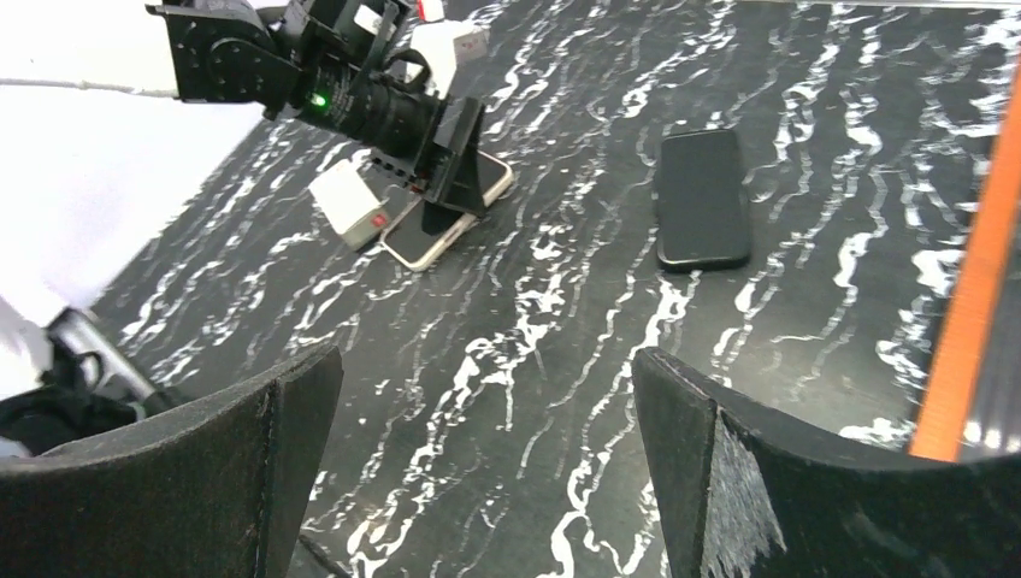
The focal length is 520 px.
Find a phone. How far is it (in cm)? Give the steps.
Location: (703, 241)
Edges: (656, 204), (747, 196)
Size in the image = √((747 − 656)² + (204 − 196)²) = 91 px
Real size ≈ 7.6 cm
Depth = focal length × real size ÷ size in the image = 520 × 7.6 ÷ 91 = 43.4 cm
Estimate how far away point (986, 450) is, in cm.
29.7
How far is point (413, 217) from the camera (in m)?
0.576
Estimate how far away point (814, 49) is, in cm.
51.2
